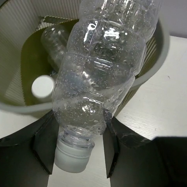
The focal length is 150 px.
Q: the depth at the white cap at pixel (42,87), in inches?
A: 10.8 inches
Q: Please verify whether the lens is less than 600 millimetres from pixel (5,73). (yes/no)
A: yes
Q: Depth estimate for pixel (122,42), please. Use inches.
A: 4.5 inches
